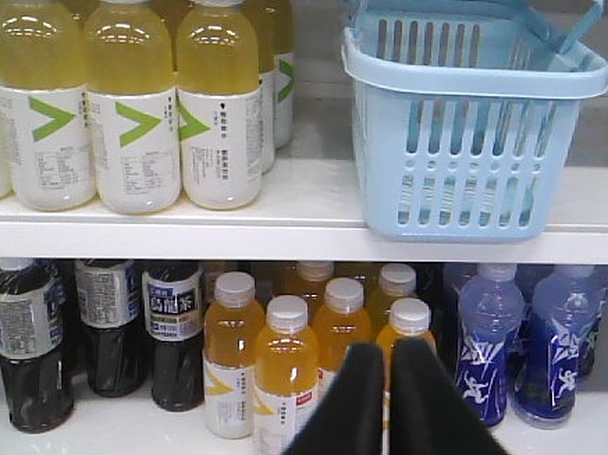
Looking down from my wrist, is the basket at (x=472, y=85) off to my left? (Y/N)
N

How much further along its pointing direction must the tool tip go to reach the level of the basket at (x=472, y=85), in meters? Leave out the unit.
0.371

